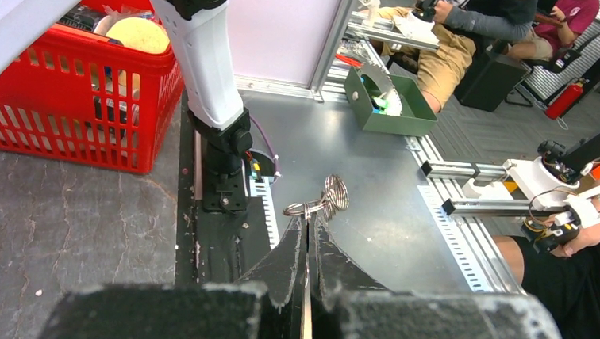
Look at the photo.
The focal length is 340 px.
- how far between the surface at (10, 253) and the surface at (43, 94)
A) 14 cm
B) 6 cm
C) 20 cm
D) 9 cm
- C)
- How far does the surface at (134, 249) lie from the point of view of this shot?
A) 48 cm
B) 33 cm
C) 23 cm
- A)
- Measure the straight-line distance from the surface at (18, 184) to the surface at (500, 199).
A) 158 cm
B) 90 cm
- B)
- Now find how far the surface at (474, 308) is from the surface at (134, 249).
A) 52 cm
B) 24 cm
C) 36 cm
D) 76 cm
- A)
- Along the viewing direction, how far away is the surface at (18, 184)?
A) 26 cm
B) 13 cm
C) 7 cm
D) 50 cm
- D)
